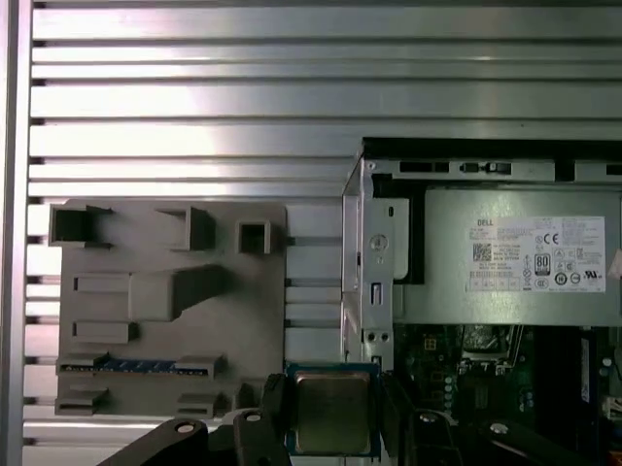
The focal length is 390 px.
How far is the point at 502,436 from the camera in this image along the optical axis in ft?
0.330

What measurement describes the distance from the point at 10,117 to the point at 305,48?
307 millimetres

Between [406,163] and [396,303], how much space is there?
7.7cm

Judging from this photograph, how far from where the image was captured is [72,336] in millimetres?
358

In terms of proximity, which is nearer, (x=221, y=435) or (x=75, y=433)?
(x=221, y=435)

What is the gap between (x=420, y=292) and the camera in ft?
0.706

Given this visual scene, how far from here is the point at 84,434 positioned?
37.3cm

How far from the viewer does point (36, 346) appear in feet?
1.239

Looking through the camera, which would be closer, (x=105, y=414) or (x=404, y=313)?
(x=404, y=313)

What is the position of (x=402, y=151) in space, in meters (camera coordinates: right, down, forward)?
(0.049, -0.046, 0.205)

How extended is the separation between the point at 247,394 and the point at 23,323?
238 mm

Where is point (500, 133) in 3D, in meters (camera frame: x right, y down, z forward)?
(0.185, -0.102, 0.375)

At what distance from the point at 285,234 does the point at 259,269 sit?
4.2 cm

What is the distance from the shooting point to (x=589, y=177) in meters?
0.206

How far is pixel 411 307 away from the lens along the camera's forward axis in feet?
0.705

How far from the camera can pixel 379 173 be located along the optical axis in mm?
208

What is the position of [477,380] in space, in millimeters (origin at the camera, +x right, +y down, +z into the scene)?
(153, 131, 351)

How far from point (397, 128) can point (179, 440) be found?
0.344 meters

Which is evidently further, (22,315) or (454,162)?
(22,315)

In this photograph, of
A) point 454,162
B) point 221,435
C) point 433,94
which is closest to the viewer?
point 221,435

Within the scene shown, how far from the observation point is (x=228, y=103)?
1.249ft

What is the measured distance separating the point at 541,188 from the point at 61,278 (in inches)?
16.16

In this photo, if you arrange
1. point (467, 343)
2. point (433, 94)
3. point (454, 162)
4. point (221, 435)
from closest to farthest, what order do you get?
point (221, 435) < point (454, 162) < point (467, 343) < point (433, 94)
